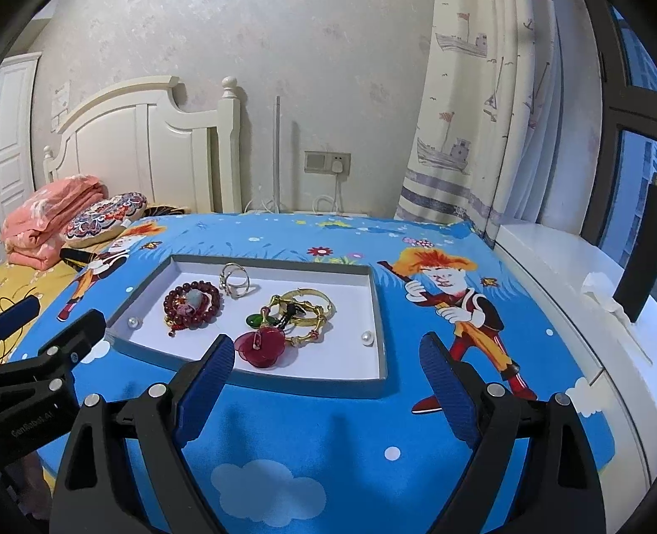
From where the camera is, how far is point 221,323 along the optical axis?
268 millimetres

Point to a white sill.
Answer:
(578, 286)

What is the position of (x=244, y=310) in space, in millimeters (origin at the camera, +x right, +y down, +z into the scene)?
(-98, 51, 289)

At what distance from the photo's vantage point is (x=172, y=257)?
334 mm

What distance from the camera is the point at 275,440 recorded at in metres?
0.165

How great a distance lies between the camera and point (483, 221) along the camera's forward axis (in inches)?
19.30

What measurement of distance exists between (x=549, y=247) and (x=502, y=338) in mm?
274

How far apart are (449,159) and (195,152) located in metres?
0.928

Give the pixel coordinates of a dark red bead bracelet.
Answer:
(192, 305)

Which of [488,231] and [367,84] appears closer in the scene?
[488,231]

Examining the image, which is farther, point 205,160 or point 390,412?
point 205,160

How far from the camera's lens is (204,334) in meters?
0.252

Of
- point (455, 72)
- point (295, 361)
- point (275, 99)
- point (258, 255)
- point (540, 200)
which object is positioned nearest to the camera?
point (295, 361)

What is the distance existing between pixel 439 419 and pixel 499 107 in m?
0.566

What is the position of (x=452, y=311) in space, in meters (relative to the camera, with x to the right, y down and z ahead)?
(0.162, 0.058, 0.307)

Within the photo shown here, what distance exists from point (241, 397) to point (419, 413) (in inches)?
6.10

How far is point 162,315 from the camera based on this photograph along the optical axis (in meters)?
0.266

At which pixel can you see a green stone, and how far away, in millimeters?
(255, 320), 266 millimeters

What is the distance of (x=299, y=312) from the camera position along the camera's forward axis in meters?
0.286

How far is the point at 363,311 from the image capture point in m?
0.299
